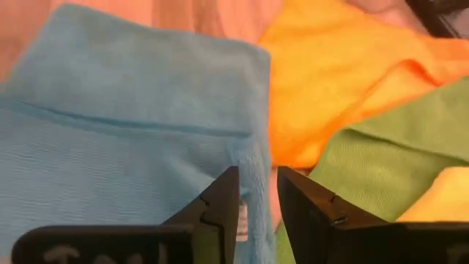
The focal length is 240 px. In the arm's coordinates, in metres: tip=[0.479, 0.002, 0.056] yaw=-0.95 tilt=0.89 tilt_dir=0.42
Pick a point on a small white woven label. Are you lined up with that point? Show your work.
Small white woven label: pixel (242, 233)
Spot straight below the gripper: (226, 205)
Error right in the picture ≈ 0.009 m
Error up in the picture ≈ -0.019 m
Picture right, in the arm's axes = (cos(yaw), sin(yaw)) = (cos(-0.95), sin(-0.95)) = (0.582, -0.813)
Picture up, in the arm's axes = (-sin(yaw), cos(yaw)) = (0.813, 0.582)
Move = error right × picture right + error up × picture up = 0.009 × (0.582, -0.813) + (-0.019) × (0.813, 0.582) = (-0.010, -0.018) m
Goal = tip + move = (0.479, 0.002) + (-0.010, -0.018) = (0.469, -0.016) m
Length of the move = √((-0.010)² + (-0.018)²) = 0.021 m
Lined up (within 0.02 m)? 0.021 ≥ 0.02, so no
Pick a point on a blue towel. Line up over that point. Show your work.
Blue towel: pixel (134, 101)
Spot straight below the gripper: (226, 205)
Error right in the picture ≈ -0.078 m
Error up in the picture ≈ 0.080 m
Picture right, in the arm's axes = (cos(yaw), sin(yaw)) = (cos(-0.95), sin(-0.95)) = (0.582, -0.813)
Picture up, in the arm's axes = (-sin(yaw), cos(yaw)) = (0.813, 0.582)
Move = error right × picture right + error up × picture up = -0.078 × (0.582, -0.813) + 0.080 × (0.813, 0.582) = (0.020, 0.110) m
Goal = tip + move = (0.479, 0.002) + (0.020, 0.110) = (0.499, 0.112) m
Length of the move = √(0.020² + 0.110²) = 0.112 m
Lined up already (within 0.02 m)? 0.112 ≥ 0.02, so no
